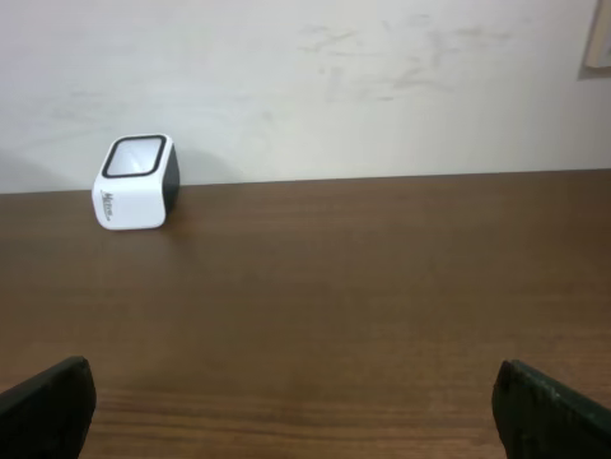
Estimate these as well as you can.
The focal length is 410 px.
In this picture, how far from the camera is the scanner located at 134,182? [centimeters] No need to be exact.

Roughly 50 cm.

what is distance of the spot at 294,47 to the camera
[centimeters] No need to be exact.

About 54 cm.

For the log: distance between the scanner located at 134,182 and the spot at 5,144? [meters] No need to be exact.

approx 0.30 m

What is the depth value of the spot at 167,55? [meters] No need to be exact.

Roughly 0.55 m from the viewpoint.

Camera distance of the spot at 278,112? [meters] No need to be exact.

0.58 m, roughly.

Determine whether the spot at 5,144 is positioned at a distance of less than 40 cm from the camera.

No

